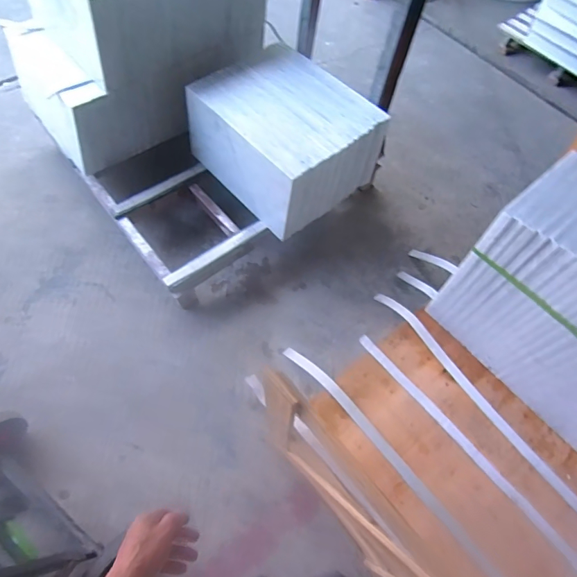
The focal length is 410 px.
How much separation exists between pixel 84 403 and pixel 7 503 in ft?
1.175

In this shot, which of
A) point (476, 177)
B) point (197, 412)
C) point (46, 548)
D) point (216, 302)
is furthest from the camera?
point (476, 177)

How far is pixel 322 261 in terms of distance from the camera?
1.761 meters

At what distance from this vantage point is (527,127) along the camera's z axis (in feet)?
7.550

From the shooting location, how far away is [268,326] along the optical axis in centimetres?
162.1

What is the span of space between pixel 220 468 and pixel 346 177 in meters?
1.151

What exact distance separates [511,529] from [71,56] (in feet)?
7.514

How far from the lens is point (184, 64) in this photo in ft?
5.507

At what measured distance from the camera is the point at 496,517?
1.231 metres

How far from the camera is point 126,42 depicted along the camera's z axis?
147.6cm

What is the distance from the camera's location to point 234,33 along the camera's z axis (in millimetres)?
1740

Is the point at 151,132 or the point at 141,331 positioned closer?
the point at 141,331

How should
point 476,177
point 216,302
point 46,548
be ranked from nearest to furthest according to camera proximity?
point 46,548 < point 216,302 < point 476,177

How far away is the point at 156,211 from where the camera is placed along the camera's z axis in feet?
5.757

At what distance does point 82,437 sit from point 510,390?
150.9 centimetres

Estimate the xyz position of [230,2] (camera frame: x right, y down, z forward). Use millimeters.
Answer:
(-228, -1125, 1612)

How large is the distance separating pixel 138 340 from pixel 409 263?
1165 mm

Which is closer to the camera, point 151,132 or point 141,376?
point 141,376

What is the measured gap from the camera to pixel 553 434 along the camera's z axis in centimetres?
137.5

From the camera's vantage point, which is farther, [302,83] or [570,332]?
[302,83]

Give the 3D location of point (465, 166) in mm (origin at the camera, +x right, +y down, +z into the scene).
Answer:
(922, -633, 2133)

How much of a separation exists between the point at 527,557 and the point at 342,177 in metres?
1.341

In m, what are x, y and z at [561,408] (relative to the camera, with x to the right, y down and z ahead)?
(0.877, 0.385, 1.318)
